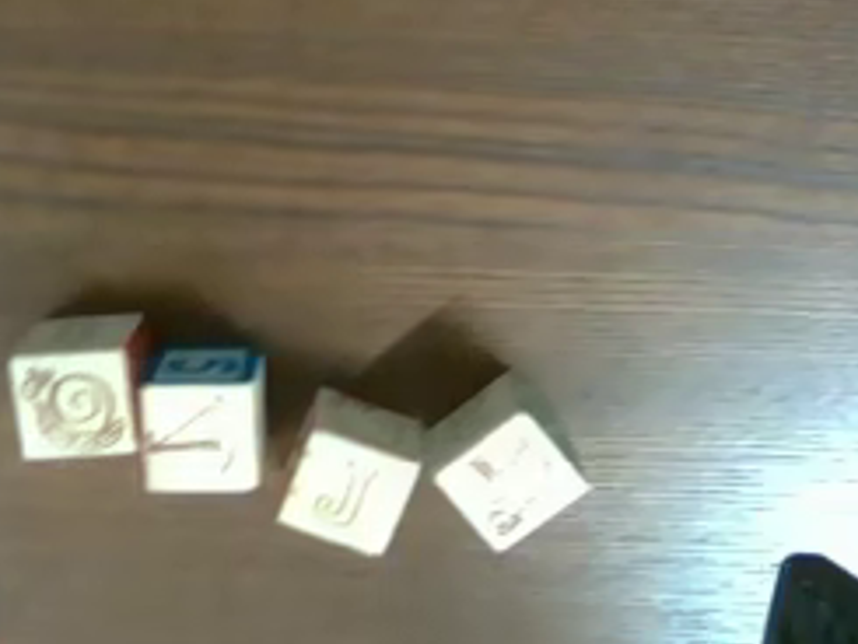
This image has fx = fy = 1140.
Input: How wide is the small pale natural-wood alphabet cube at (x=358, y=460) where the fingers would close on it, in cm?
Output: Around 3.1 cm, I'd say.
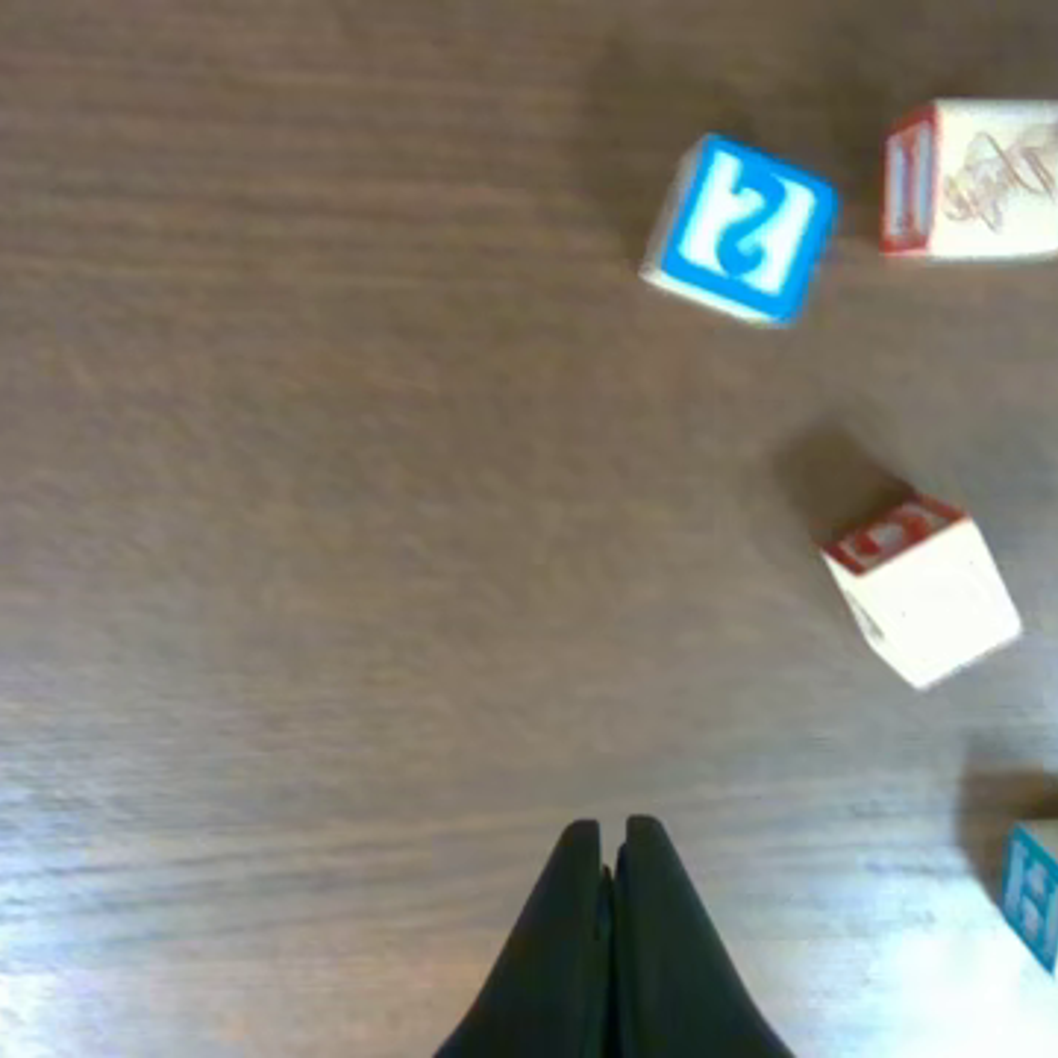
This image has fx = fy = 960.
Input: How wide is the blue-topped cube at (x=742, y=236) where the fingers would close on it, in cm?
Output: Around 3.3 cm, I'd say.
